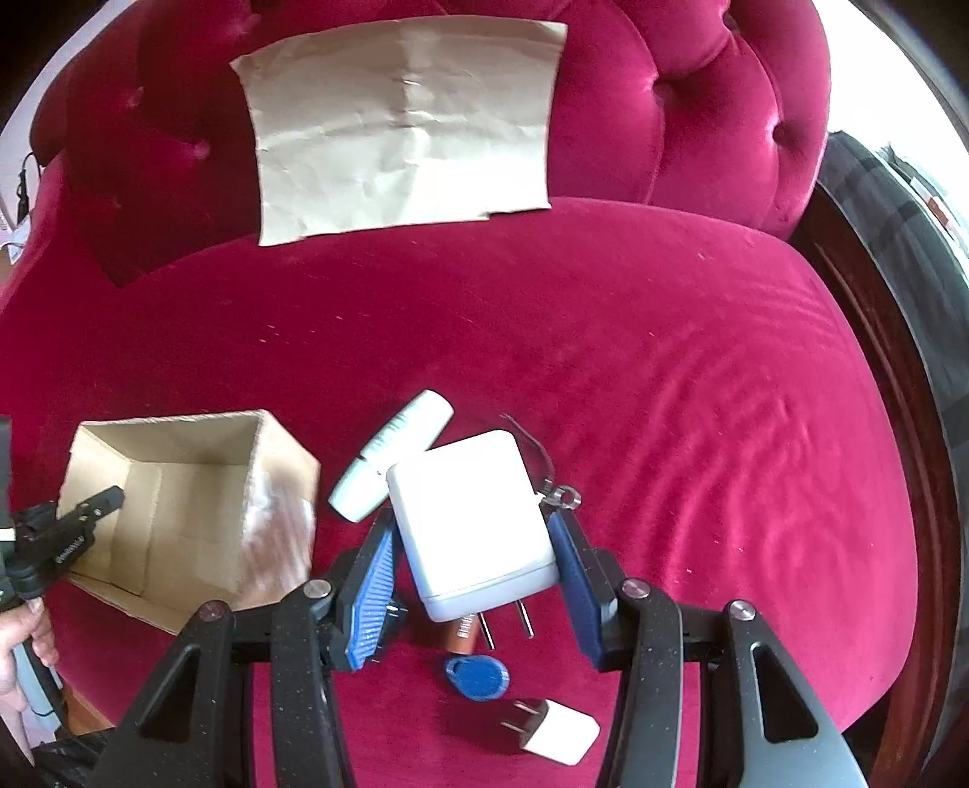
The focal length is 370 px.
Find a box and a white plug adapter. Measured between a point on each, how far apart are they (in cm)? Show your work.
Box: at (217, 518), depth ≈ 20.1 cm
White plug adapter: at (466, 504), depth ≈ 10.3 cm
Difference across the image ≈ 18.0 cm
Depth difference = 20.1 − 10.3 = 9.8 cm
Total distance = √(difference across the image² + depth difference²) = √(18.0² + 9.8²) = 20.5 cm
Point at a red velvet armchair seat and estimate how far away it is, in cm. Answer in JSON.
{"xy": [691, 379], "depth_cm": 24.1}
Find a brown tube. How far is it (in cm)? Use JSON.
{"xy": [459, 636], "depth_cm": 16.8}
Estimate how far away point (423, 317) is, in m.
0.27
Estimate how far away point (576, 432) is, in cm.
22.8
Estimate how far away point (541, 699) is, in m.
0.16
